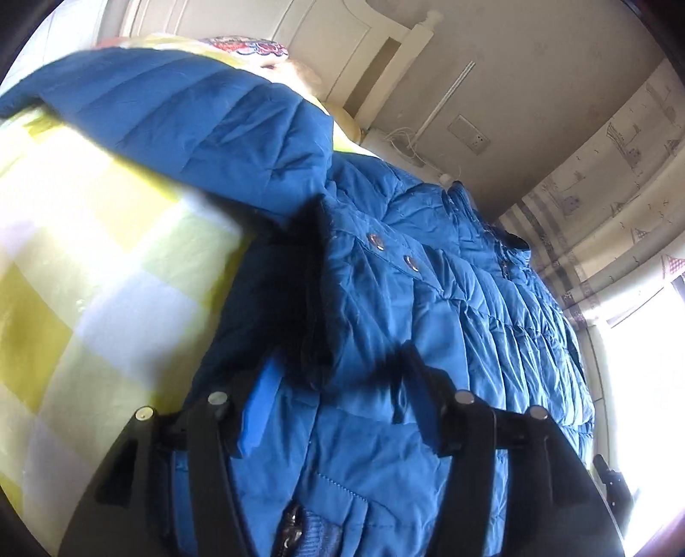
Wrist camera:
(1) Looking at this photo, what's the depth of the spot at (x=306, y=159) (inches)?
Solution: 6.5 in
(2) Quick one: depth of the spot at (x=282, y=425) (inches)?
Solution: 4.1 in
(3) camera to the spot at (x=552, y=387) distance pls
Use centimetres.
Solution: 19.5 cm
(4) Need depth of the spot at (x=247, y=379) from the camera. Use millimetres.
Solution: 84 mm
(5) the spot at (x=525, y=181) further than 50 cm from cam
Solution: yep
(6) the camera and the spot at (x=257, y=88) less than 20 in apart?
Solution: yep
